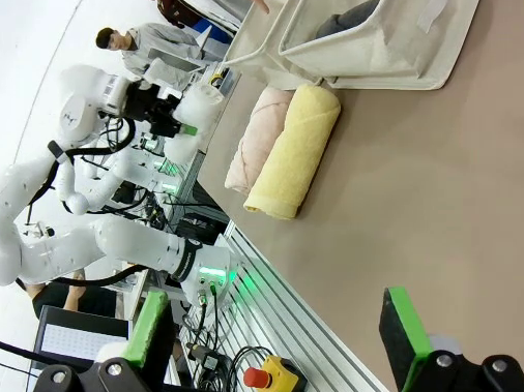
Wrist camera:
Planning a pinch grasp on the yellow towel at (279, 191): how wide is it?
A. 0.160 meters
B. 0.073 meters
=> B. 0.073 meters
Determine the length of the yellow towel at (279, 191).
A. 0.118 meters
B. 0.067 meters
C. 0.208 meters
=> C. 0.208 meters
